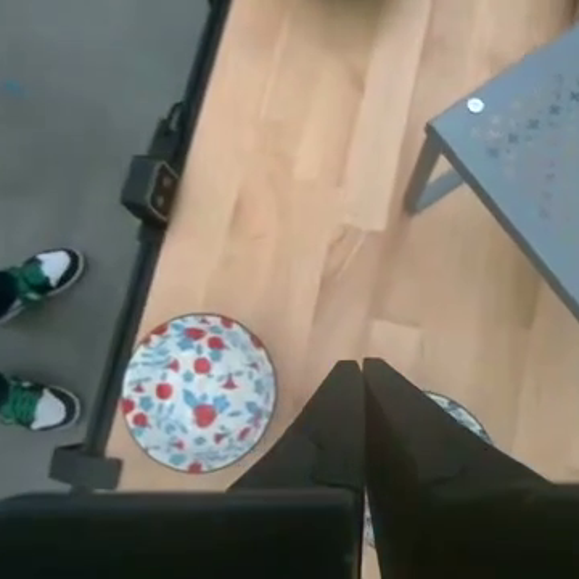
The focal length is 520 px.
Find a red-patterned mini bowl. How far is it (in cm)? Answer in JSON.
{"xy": [198, 380], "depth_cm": 43.7}
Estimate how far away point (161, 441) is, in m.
0.40
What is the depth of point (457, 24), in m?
0.51
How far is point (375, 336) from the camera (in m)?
0.45
